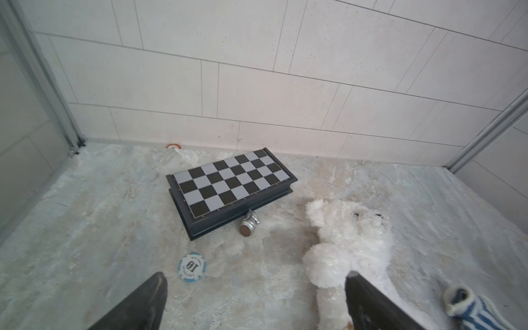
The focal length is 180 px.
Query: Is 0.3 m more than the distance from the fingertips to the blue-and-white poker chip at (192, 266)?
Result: Yep
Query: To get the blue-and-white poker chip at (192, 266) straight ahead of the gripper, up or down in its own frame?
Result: Down
